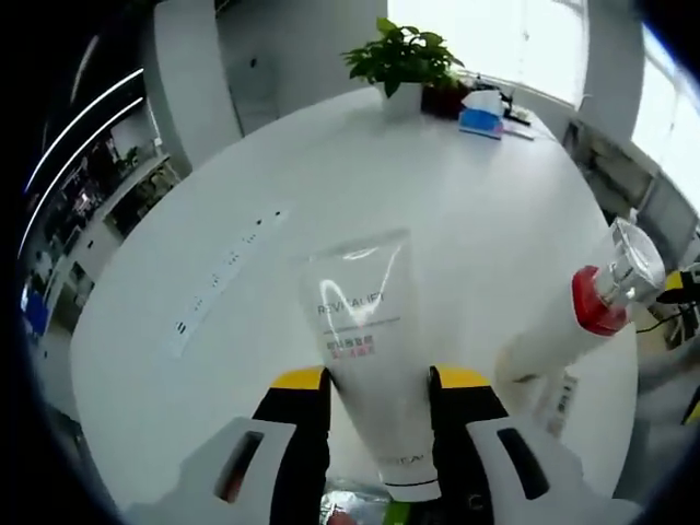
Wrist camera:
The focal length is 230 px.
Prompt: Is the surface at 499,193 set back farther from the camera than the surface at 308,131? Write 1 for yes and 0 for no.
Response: 0

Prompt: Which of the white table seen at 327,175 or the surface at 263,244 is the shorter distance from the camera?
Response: surface at 263,244

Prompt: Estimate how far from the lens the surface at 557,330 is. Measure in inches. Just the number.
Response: 7.5

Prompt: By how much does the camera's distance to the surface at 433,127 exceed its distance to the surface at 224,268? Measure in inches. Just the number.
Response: 11.4

